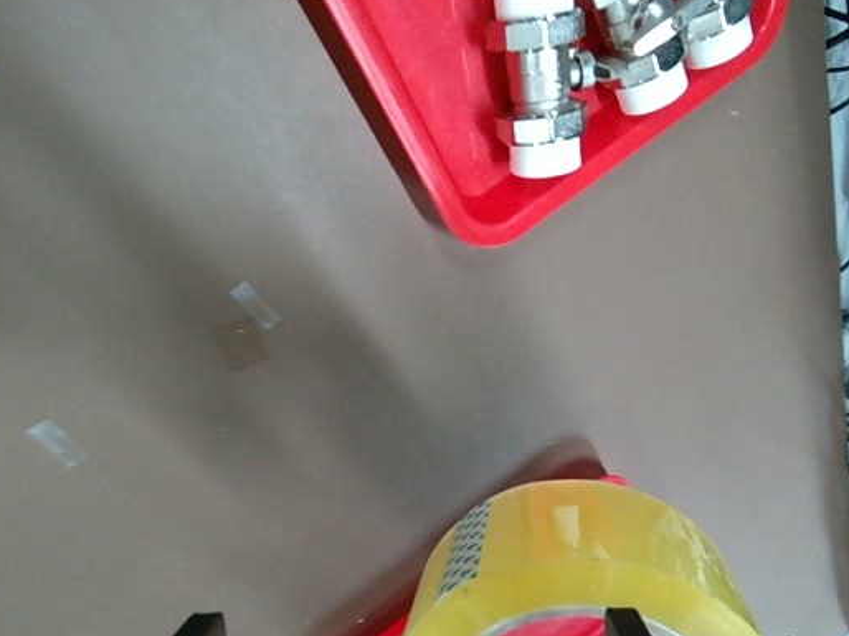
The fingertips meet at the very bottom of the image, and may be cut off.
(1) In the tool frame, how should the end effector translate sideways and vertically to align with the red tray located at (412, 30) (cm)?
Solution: Move the gripper 1.5 cm to the left and 23.0 cm up.
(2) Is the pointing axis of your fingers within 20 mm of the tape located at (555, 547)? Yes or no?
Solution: No.
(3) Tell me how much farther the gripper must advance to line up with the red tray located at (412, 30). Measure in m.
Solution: Around 0.191 m to go.
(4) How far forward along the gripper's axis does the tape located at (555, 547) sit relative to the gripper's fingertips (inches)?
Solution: Something like 0.3 in.
